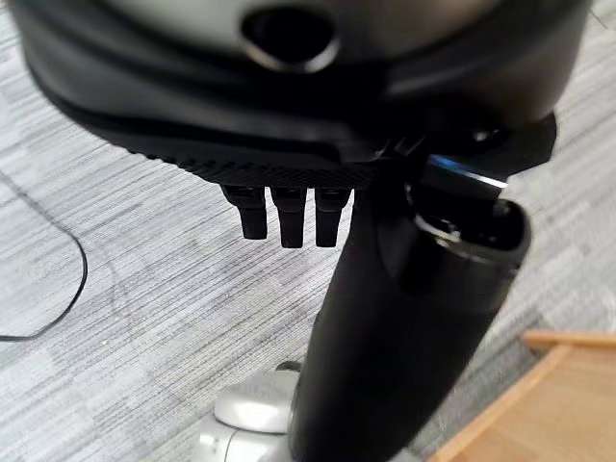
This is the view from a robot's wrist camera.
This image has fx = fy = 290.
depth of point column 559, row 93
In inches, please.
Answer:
About 2.4 inches.
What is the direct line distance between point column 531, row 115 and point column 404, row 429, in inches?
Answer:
~3.7 inches
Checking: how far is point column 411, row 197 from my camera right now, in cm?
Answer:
Somewhere near 6.9 centimeters.
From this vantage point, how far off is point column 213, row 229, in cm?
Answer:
The depth is 58.7 centimeters.
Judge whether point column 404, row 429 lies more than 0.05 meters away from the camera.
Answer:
yes
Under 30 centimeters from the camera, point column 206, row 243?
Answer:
no
